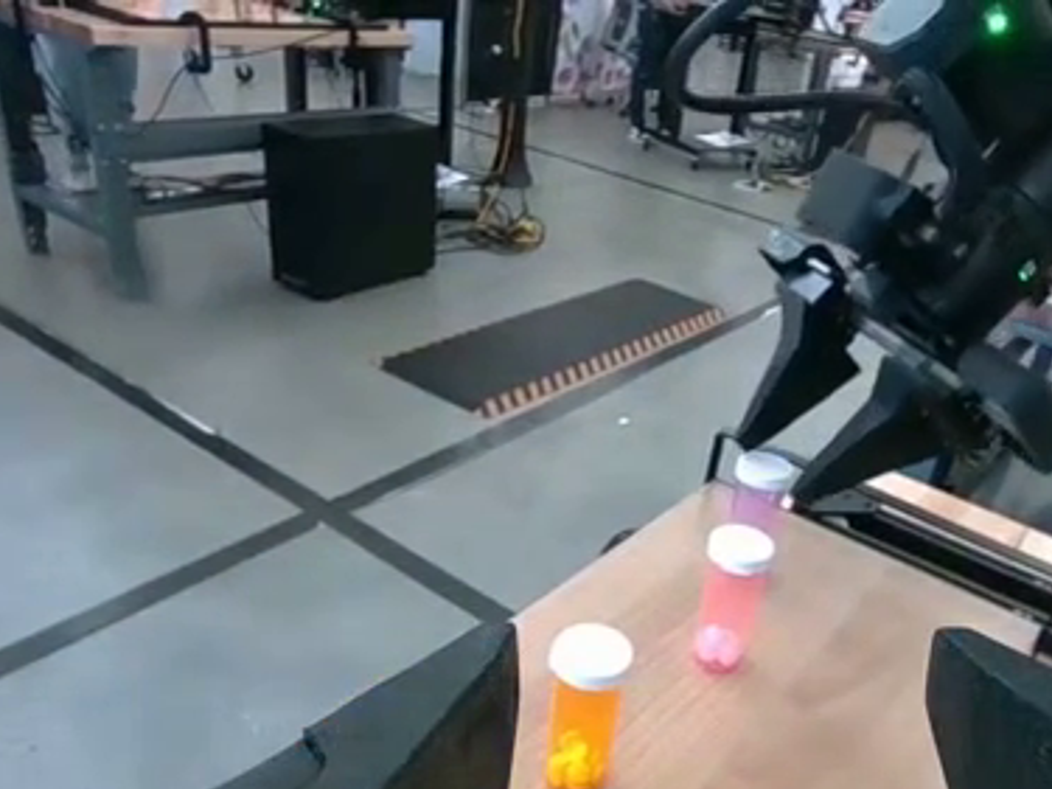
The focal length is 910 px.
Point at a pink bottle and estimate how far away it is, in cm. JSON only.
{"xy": [739, 548], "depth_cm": 37.6}
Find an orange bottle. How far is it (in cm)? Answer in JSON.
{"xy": [587, 655], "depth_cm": 30.5}
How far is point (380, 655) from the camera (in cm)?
176.4
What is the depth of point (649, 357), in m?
3.224
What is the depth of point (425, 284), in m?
3.522
